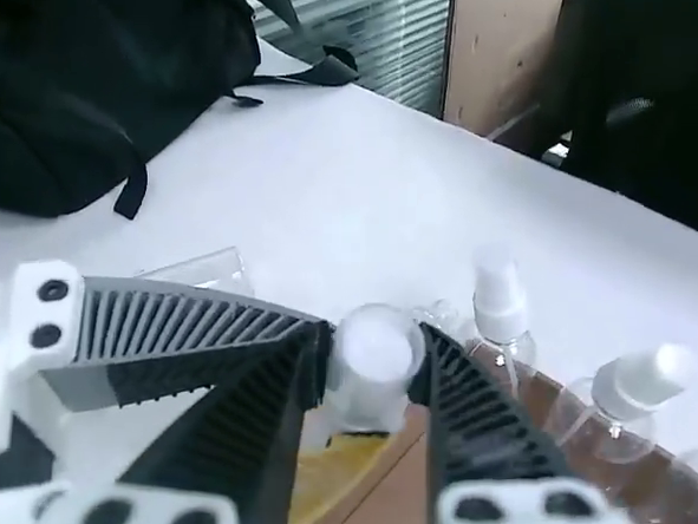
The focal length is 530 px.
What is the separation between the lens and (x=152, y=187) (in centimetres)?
48.8

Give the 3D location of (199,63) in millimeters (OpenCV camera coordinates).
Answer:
(-160, -213, 575)

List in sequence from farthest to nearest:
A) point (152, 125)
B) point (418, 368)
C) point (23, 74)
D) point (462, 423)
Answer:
point (152, 125)
point (23, 74)
point (418, 368)
point (462, 423)

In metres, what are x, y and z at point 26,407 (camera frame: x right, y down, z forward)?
(-0.065, 0.030, 0.110)

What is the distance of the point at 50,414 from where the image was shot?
120 mm

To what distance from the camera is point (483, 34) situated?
1.032 metres

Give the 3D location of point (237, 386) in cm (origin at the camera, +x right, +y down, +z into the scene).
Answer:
(-2.2, 2.5, 10.8)

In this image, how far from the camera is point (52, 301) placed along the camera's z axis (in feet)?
0.402

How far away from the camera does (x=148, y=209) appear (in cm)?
46.7

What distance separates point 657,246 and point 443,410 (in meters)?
0.385

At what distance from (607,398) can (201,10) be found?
1.755 ft

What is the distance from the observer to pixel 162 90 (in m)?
0.543

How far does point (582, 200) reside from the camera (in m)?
0.458

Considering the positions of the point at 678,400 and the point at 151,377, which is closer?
the point at 151,377

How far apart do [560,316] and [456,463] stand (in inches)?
12.27

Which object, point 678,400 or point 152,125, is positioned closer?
point 678,400

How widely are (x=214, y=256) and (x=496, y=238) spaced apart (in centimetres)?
22.5

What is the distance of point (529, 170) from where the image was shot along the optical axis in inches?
19.25

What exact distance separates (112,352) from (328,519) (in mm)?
203

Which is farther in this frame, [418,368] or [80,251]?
[80,251]

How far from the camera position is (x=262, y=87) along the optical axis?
61.4 centimetres

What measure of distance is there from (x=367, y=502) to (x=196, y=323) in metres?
0.197

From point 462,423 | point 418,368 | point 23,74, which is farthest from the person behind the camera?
point 23,74
